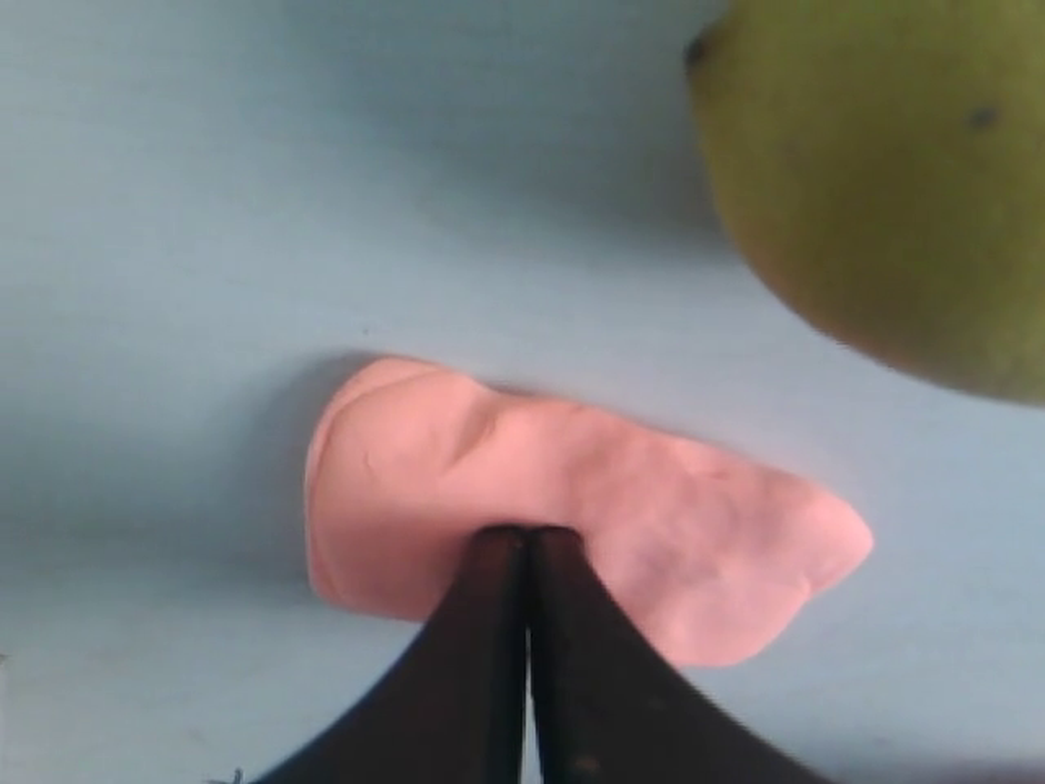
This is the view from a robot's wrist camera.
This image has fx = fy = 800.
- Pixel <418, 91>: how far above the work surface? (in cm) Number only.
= 0.0
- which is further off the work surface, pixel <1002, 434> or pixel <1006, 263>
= pixel <1006, 263>
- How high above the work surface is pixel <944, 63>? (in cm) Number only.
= 4.9
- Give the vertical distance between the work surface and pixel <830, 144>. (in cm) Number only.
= 4.3
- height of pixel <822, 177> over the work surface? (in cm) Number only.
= 4.2
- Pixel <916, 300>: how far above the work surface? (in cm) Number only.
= 4.5
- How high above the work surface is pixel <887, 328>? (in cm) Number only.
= 4.1
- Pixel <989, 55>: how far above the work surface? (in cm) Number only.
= 5.1
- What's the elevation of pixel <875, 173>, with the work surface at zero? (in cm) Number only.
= 4.6
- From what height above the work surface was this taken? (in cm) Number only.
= 10.7
